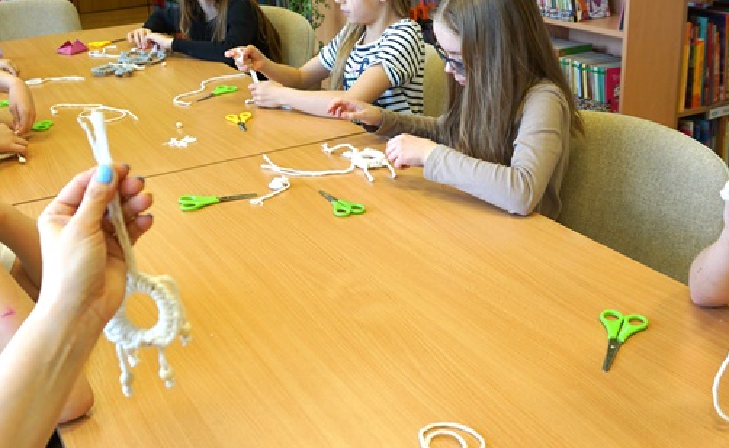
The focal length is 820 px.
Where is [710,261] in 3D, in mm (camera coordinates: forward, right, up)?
(1171, 484, -52)

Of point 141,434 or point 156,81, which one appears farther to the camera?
point 156,81

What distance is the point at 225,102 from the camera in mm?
2384

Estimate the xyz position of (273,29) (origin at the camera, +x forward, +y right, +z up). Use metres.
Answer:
(3.19, -0.36, 0.76)

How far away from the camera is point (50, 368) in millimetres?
724

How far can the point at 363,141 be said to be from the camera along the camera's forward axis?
2025 mm

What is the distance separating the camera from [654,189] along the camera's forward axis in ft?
5.36

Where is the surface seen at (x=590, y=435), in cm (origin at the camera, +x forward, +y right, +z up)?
(96, 26, -24)

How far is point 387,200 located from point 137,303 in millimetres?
554

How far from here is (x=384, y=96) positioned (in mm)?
2455

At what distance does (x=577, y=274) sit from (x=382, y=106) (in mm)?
1263

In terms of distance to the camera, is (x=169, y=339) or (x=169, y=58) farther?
(x=169, y=58)

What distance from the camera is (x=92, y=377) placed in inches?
44.1

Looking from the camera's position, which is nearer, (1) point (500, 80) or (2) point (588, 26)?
(1) point (500, 80)

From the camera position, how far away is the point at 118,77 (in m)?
2.68

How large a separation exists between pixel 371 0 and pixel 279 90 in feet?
1.51

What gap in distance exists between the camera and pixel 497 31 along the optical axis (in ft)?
5.63

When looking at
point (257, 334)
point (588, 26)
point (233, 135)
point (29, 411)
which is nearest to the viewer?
point (29, 411)

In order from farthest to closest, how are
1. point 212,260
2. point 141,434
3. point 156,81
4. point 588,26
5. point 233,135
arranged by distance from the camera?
point 588,26 > point 156,81 > point 233,135 > point 212,260 > point 141,434

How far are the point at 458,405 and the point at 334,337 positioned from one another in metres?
0.23

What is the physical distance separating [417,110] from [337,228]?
1043mm

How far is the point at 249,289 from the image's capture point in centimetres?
132

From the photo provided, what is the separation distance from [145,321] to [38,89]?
160cm
